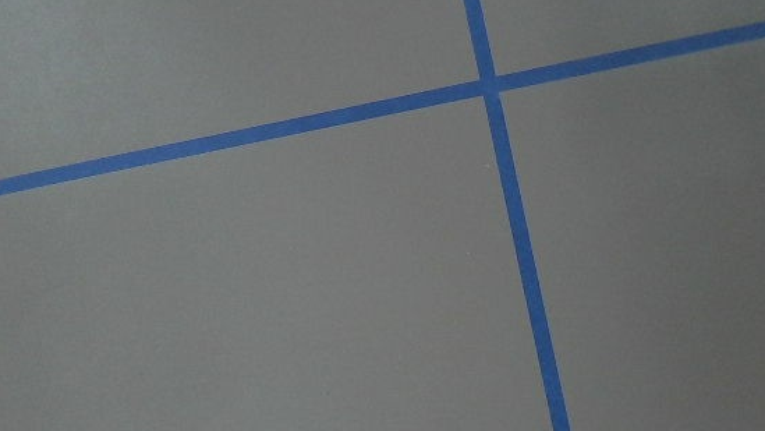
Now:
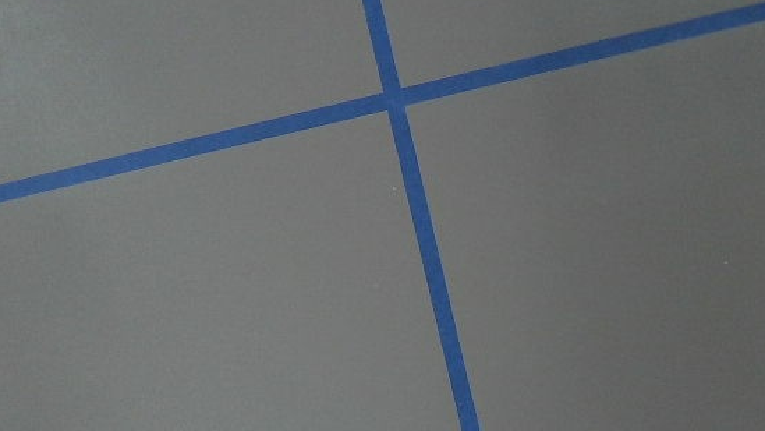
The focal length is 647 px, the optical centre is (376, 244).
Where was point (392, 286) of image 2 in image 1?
[483, 255]
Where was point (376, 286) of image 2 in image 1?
[469, 255]
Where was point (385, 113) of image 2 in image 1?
[481, 99]
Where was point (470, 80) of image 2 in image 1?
[559, 71]
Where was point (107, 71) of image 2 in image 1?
[232, 55]
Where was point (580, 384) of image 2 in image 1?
[655, 350]
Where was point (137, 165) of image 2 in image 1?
[255, 139]
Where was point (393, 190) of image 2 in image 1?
[487, 168]
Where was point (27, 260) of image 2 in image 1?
[150, 221]
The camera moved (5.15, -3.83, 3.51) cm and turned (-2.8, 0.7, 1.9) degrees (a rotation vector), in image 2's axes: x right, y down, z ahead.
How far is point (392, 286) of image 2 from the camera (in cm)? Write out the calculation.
Match in image 1: (483, 255)
Lens distortion: small
Corrected for the turn = (483, 255) rotated by (2.8, -0.7, -1.9) degrees = (475, 220)
Parallax in x = 475 - 392 = 83 px
Pixels from centre = 475 - 376 = 99 px
Depth = (focal length * move right - pixels from centre * move ahead) / parallax = (647 * 5.15 - 99 * 3.51) / 83 = (3332.05 - 347.49) / 83 = 2984.56 / 83 = 36.0 cm
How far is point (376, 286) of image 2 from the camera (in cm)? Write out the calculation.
Match in image 1: (469, 255)
Lens distortion: small
Corrected for the turn = (469, 255) rotated by (2.8, -0.7, -1.9) degrees = (461, 220)
Parallax in x = 461 - 376 = 85 px
Pixels from centre = 461 - 376 = 85 px
Depth = (focal length * move right - pixels from centre * move ahead) / parallax = (647 * 5.15 - 85 * 3.51) / 85 = (3332.05 - 298.35) / 85 = 3033.7 / 85 = 35.7 cm
